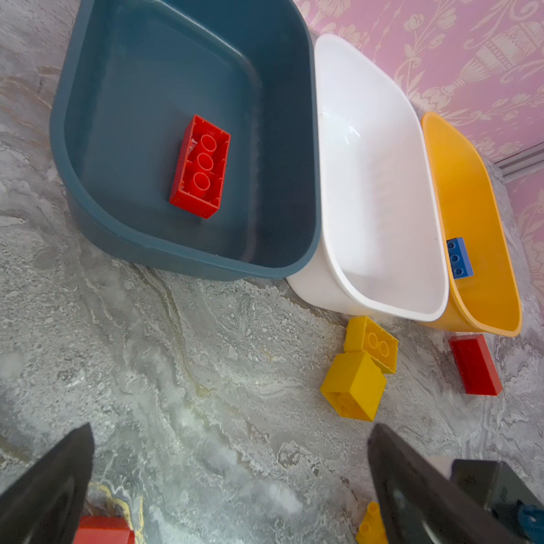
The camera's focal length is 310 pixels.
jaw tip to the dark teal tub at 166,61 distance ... 26.9 cm
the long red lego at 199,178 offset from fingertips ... left 2.0 cm / up 4.2 cm / forward 16.1 cm
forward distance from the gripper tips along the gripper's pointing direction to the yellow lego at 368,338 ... 15.5 cm
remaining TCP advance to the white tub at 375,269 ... 23.4 cm
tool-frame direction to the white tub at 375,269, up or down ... down
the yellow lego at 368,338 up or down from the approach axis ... down
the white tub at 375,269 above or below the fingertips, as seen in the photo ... above
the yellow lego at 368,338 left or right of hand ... right
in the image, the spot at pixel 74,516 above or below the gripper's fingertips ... below
